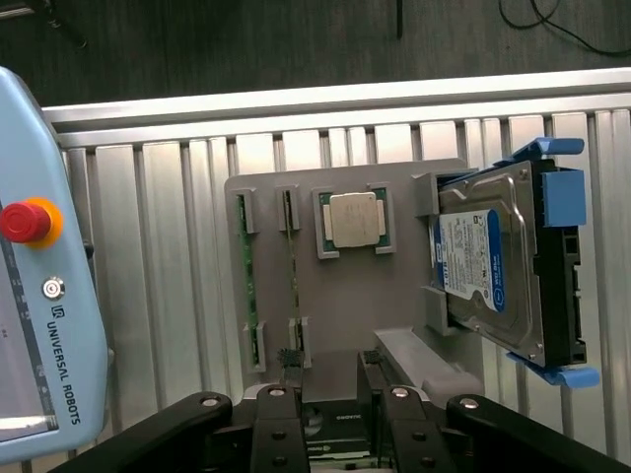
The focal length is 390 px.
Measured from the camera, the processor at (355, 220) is 0.315m away.
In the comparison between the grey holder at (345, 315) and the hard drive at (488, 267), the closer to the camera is the hard drive.
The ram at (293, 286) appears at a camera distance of 0.325m.
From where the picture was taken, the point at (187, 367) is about 0.332m away.
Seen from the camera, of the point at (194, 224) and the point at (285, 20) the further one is the point at (285, 20).
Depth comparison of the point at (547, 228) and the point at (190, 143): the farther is the point at (190, 143).
